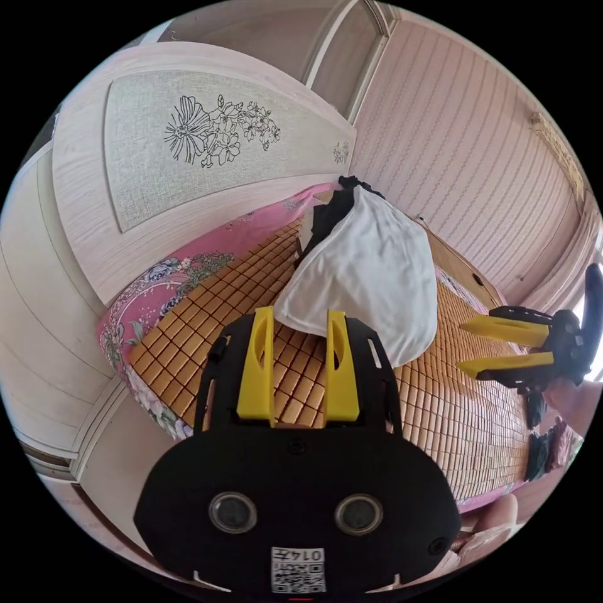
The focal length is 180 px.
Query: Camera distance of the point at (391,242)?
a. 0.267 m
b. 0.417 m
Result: a. 0.267 m
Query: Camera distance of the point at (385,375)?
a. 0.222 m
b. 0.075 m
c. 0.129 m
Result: b. 0.075 m
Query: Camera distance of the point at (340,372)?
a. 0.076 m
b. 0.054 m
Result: a. 0.076 m
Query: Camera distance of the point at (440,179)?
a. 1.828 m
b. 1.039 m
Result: b. 1.039 m
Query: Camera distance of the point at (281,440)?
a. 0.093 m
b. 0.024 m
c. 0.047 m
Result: c. 0.047 m
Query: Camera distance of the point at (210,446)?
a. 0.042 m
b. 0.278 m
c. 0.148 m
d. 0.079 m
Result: a. 0.042 m
